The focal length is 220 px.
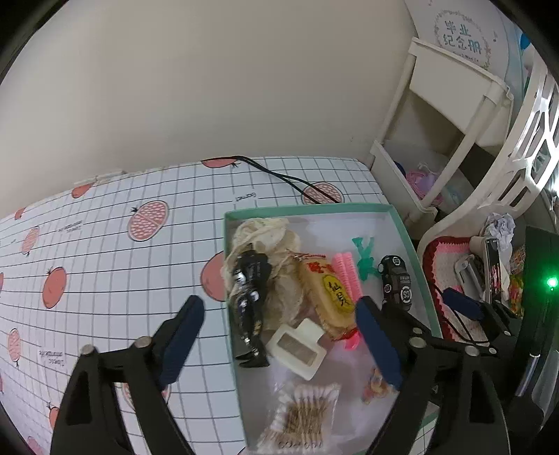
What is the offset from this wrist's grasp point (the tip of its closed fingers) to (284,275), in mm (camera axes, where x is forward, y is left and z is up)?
(75, -5, 0)

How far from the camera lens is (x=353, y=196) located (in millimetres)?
325

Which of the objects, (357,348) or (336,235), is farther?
(336,235)

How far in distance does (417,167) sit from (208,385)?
2.086 feet

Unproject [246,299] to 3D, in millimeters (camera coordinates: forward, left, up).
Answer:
(170, 27, -49)

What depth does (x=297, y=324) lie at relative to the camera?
18.9 cm

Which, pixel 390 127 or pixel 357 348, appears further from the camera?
pixel 390 127

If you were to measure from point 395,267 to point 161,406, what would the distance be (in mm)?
251

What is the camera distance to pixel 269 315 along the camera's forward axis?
190mm

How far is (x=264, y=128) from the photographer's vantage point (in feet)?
1.240

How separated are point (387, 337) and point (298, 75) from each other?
0.386 metres

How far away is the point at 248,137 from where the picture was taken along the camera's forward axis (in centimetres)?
38.9

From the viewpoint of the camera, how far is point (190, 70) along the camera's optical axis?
249mm

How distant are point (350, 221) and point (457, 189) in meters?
0.354

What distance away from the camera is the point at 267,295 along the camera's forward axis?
0.196 meters

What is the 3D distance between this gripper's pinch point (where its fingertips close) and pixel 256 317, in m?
0.050

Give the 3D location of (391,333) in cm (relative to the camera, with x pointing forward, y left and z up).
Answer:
(7.1, -4.4, -3.7)

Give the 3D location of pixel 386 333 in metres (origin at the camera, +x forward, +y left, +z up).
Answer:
(0.071, -0.042, -0.037)

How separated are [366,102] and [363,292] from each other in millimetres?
364

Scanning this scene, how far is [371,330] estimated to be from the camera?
8.2 centimetres

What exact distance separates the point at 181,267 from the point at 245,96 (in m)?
0.303

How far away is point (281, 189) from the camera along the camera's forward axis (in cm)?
31.0

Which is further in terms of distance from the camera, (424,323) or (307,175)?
(307,175)

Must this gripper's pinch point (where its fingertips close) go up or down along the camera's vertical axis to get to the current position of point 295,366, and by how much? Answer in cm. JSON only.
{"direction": "down", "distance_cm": 7.4}

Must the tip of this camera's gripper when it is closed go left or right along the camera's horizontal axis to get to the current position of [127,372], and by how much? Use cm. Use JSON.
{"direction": "left", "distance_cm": 5.1}

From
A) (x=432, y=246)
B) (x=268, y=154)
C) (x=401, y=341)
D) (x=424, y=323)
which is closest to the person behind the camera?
(x=401, y=341)

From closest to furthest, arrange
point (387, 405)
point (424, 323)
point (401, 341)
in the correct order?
point (401, 341)
point (387, 405)
point (424, 323)
